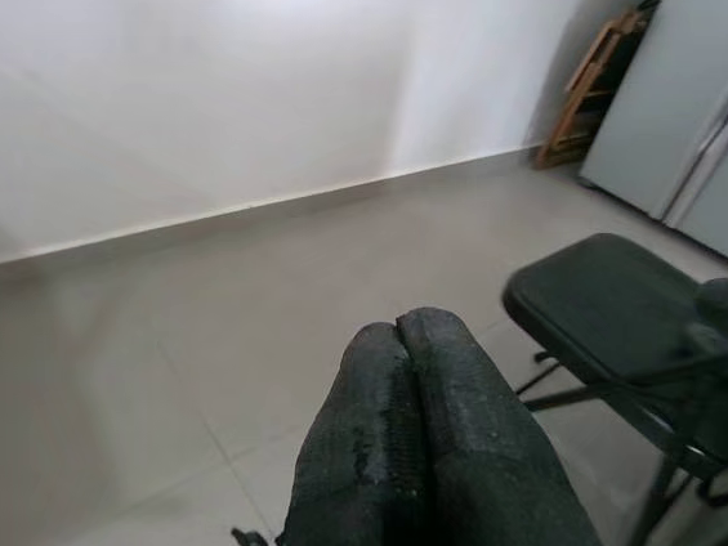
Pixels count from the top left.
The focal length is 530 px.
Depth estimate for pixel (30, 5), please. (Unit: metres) 0.890 metres
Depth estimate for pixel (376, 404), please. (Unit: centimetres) 6.8 centimetres
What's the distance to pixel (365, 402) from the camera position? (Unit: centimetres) 6.8 centimetres
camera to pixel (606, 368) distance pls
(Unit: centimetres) 71.8 centimetres
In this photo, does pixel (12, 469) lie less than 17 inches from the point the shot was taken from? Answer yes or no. no
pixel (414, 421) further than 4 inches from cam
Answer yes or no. no
